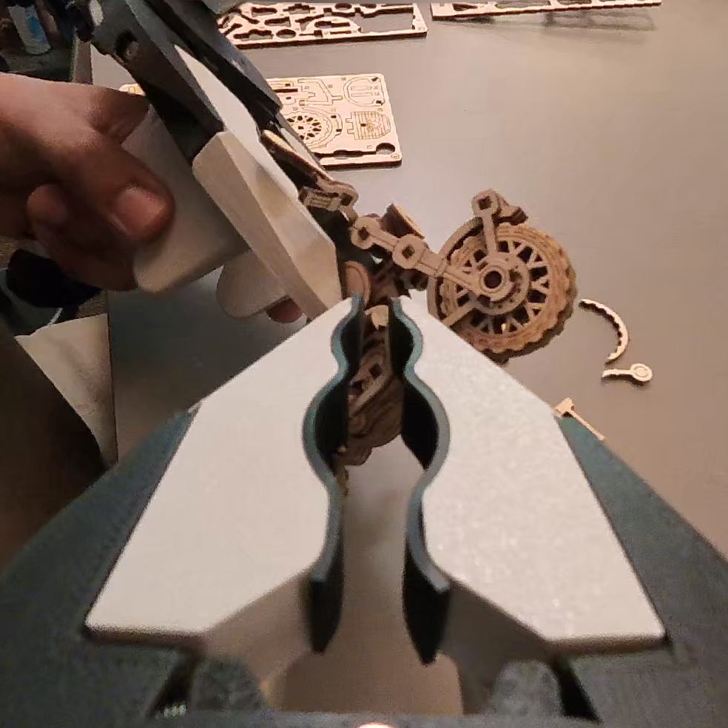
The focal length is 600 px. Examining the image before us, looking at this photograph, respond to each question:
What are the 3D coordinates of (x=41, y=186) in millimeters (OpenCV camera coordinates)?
(-116, -64, 217)

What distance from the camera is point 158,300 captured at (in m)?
0.28

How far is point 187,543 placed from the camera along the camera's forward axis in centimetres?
7.5

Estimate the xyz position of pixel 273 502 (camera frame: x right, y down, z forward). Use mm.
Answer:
(-12, 18, 80)

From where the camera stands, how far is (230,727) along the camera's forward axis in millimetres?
53

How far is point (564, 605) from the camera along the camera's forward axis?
0.07m

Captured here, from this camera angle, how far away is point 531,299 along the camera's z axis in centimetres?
15.0

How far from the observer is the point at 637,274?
289 mm

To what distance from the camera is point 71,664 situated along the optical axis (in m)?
0.06

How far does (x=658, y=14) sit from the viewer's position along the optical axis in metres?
0.44

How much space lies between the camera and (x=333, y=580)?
0.243ft
